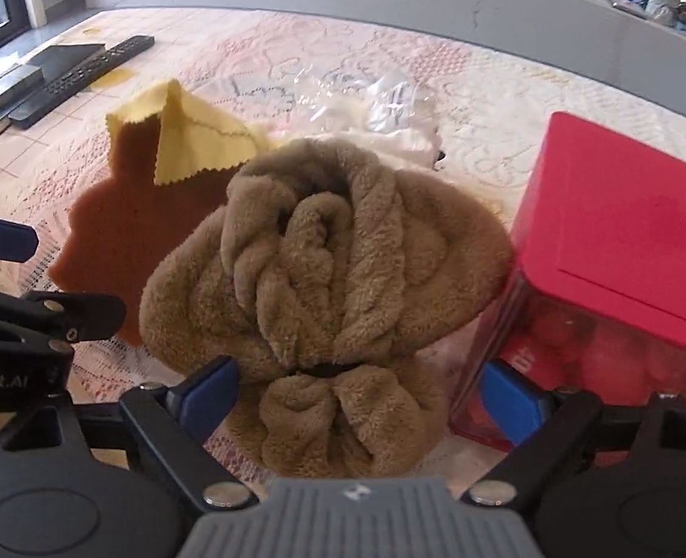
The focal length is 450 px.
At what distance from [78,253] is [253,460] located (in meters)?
0.132

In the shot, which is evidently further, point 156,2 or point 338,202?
point 156,2

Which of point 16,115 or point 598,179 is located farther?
point 16,115

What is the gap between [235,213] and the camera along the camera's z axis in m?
0.156

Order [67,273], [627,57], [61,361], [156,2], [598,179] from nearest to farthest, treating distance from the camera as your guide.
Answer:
[61,361]
[598,179]
[67,273]
[627,57]
[156,2]

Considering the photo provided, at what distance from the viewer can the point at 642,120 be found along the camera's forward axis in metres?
0.422

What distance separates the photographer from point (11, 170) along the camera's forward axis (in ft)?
1.120

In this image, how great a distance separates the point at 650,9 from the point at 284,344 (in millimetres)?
1858

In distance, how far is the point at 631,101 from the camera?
451mm

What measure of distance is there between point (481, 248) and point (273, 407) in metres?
0.093

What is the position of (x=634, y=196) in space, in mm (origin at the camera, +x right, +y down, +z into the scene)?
(113, -31, 147)

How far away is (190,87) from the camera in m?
0.419

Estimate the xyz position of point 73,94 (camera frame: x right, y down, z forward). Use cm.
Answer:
(-31.7, -20.9, 42.8)

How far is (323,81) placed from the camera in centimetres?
42.3

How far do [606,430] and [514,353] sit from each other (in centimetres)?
8.0

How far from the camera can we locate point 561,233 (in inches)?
5.27

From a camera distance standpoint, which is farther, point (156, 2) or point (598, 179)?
point (156, 2)

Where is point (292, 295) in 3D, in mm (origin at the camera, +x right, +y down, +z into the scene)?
(-17, 6, 151)

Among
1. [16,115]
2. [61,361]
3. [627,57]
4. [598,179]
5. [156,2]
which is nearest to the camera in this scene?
[61,361]

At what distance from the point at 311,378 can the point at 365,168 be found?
0.252ft

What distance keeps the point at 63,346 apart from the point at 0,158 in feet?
1.308

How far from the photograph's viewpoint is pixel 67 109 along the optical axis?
40.8 cm

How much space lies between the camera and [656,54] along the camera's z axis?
1.196m
